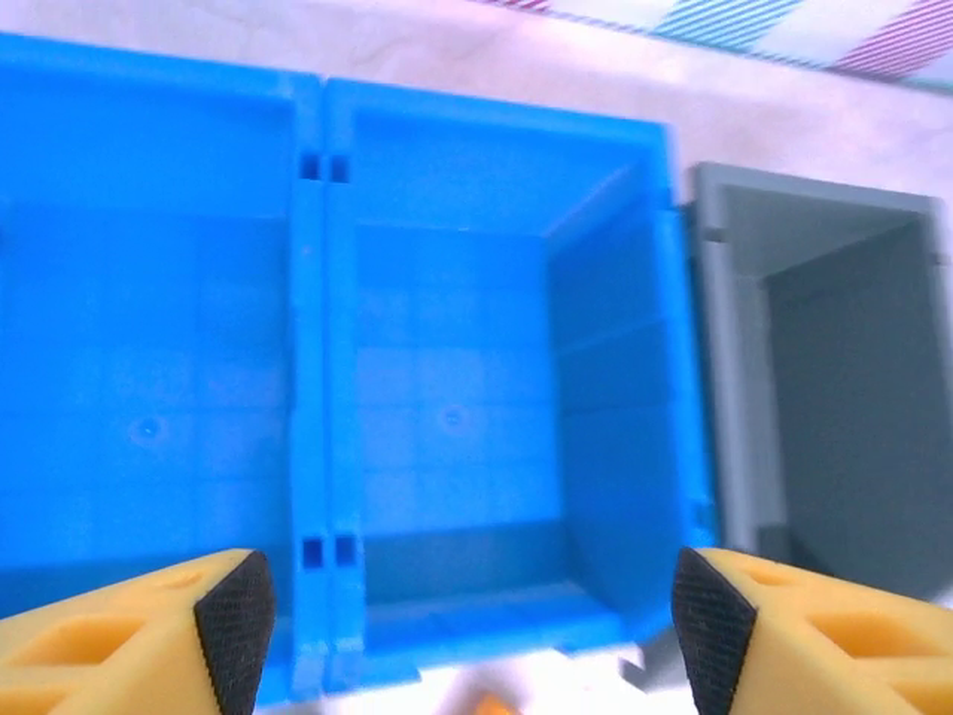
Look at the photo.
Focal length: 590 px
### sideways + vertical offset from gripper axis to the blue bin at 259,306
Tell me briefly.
The gripper should go 108 millimetres left and 35 millimetres down.

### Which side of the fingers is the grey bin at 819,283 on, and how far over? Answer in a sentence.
For the fingers to line up with the grey bin at 819,283, the hand should shift 221 millimetres right.

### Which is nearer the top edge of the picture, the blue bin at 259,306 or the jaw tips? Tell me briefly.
The blue bin at 259,306 is nearer the top of the picture than the jaw tips.

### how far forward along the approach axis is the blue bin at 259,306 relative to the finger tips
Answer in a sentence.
The along-axis distance from the fingertips to the blue bin at 259,306 works out to 216 millimetres.

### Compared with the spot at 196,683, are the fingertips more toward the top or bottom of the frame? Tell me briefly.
The fingertips are nearer the top of the frame than the spot at 196,683.

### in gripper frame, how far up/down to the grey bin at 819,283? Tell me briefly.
The gripper should go 45 millimetres down.

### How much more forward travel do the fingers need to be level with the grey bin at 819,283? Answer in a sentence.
The approach-axis offset between the TCP and the grey bin at 819,283 is 280 millimetres.

